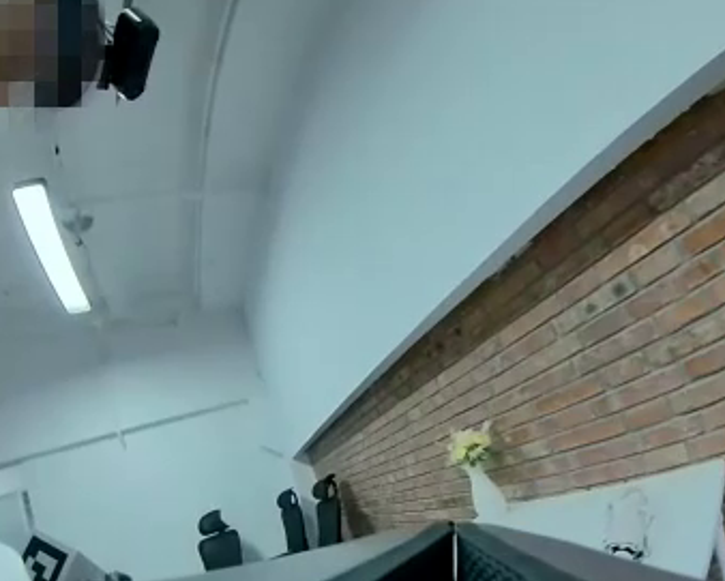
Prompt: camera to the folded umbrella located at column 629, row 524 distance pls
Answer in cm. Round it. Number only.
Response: 31

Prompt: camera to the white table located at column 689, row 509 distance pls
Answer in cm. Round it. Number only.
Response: 29

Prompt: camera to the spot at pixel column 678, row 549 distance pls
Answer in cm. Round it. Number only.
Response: 23

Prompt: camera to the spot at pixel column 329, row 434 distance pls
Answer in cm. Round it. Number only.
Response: 221

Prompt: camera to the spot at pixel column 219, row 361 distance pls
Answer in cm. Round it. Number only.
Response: 308

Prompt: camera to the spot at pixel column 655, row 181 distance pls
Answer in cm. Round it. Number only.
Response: 50

